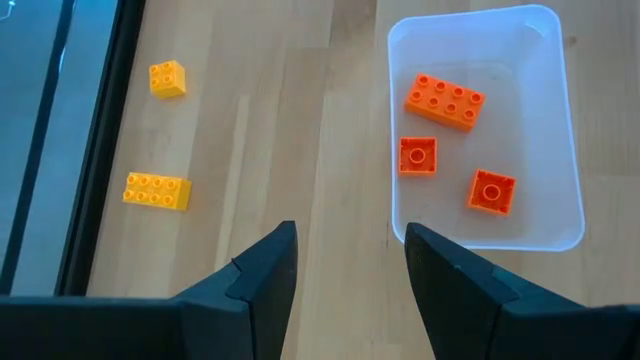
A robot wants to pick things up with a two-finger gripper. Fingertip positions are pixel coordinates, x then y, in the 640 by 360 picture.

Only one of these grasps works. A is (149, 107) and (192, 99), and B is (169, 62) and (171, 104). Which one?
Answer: B

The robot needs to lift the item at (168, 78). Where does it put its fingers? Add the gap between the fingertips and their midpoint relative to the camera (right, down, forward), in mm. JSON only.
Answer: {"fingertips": [[168, 110], [170, 57]], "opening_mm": 68, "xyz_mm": [-178, -116, 373]}

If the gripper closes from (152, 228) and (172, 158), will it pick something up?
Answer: Yes

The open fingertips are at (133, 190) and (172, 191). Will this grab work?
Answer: No

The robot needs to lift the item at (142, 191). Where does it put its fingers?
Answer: [[155, 216], [166, 168]]

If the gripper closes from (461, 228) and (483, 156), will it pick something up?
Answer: Yes

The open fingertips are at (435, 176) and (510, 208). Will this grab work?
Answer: No

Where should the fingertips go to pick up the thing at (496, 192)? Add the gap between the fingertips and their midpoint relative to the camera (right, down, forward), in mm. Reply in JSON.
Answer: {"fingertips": [[477, 222], [491, 167]], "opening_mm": 52, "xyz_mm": [144, 10, 286]}

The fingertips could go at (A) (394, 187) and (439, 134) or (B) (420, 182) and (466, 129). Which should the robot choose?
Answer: A

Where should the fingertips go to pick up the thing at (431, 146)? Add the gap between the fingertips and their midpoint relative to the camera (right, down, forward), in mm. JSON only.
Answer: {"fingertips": [[386, 159], [445, 159]], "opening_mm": 54, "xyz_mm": [88, -23, 304]}

